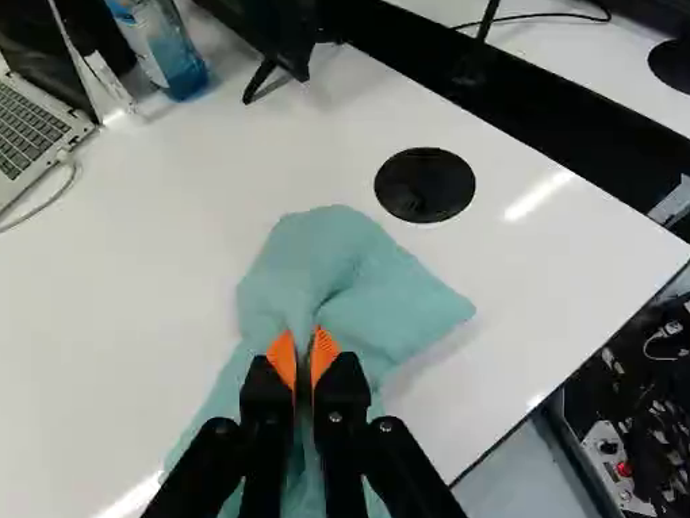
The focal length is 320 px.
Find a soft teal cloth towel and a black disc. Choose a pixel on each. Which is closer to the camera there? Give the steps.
Soft teal cloth towel: pixel (329, 268), depth ≈ 22.0 cm
Black disc: pixel (425, 184), depth ≈ 30.2 cm
Depths: 22.0 < 30.2
Answer: soft teal cloth towel
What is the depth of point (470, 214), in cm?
28.2
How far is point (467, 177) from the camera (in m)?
0.296
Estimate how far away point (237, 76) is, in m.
0.429
